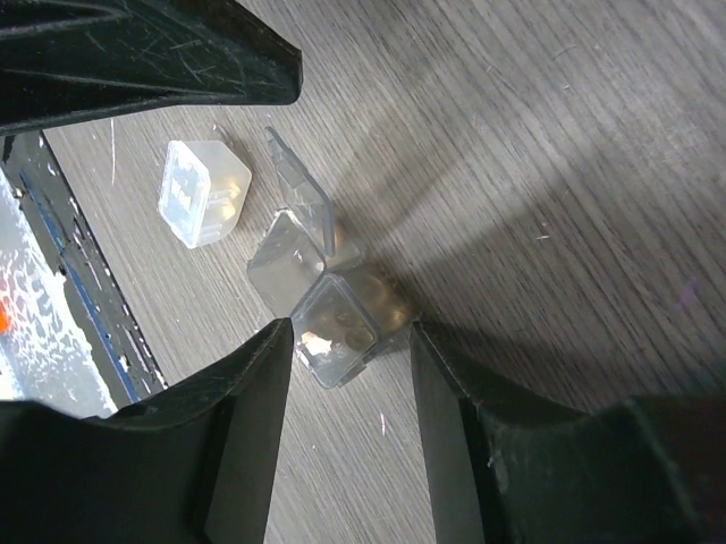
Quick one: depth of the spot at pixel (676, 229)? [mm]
Maybe 98mm.

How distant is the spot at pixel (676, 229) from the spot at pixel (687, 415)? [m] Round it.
The distance is about 0.08m.

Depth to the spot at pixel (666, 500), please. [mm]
About 30mm from the camera.

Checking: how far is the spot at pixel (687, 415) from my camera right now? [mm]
About 33mm.

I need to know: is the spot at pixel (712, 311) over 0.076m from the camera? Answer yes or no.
yes

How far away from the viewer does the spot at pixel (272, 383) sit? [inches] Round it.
The camera is 5in from the spot at pixel (272, 383).

